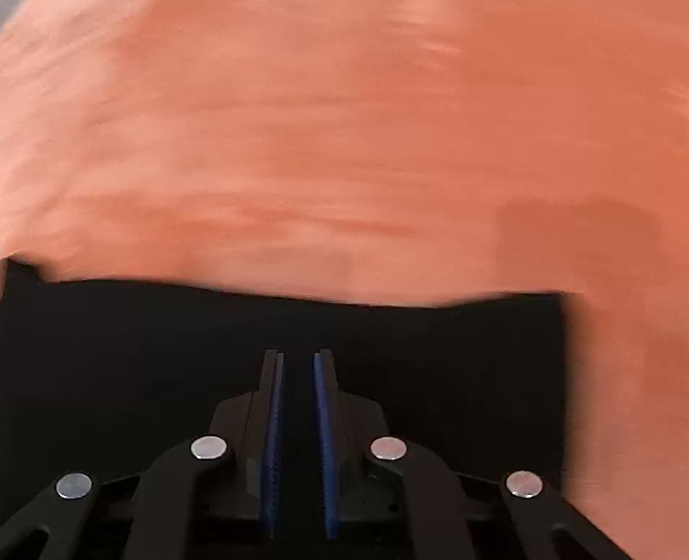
Operator: Report the depth value at point (8, 128). Use m.
Robot: The camera is 0.379 metres from point (8, 128).
Operator: How far into the scene is the orange blanket @ (372, 105), counting from the camera (m)? Write 'unknown' for anything that's not in the picture.
Robot: Depth: 0.255 metres.
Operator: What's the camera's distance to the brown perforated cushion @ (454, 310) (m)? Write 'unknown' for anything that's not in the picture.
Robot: unknown
Operator: How far does the camera sit from point (505, 270) (m)?
Robot: About 0.198 metres from the camera.
